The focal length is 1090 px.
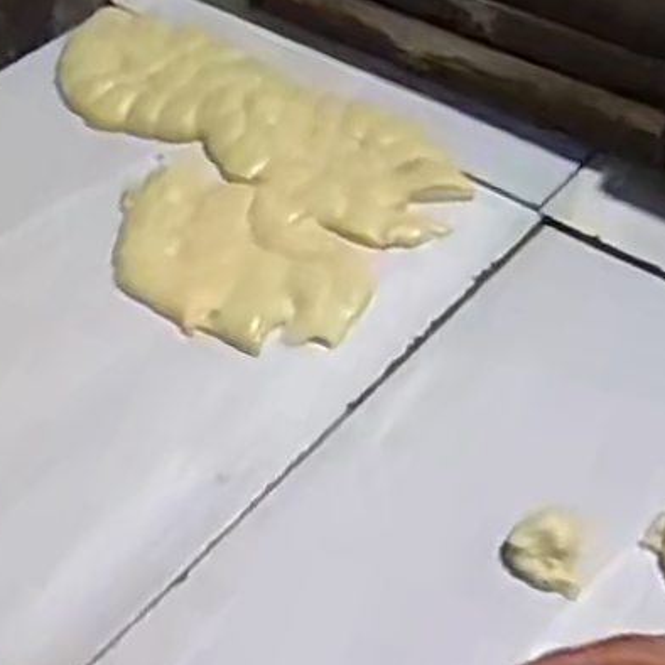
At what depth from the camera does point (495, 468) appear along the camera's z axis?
84.3cm

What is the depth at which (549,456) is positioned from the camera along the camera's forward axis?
834 millimetres

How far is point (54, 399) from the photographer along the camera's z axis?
33.87 inches

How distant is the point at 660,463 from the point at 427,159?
294 millimetres

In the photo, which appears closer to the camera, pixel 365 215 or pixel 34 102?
pixel 365 215

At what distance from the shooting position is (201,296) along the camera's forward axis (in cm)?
78.9

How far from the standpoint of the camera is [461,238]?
0.819 m

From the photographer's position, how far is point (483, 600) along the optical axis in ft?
2.829

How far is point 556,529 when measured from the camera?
61.7cm

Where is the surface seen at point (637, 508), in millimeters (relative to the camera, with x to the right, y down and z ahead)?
(230, 133, 831)

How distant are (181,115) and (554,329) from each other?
0.372 metres

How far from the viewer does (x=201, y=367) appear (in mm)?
866

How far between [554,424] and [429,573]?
0.153 metres

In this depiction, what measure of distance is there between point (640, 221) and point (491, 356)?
0.515 feet

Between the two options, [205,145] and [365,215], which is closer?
[365,215]

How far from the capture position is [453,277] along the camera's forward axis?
0.799 m

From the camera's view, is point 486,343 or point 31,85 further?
point 31,85

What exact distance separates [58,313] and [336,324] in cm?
23.2

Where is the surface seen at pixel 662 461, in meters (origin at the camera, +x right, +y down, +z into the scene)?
(0.245, 0.096, 0.814)

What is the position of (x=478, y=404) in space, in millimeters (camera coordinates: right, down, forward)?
(110, 54, 829)

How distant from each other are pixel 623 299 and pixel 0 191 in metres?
0.489
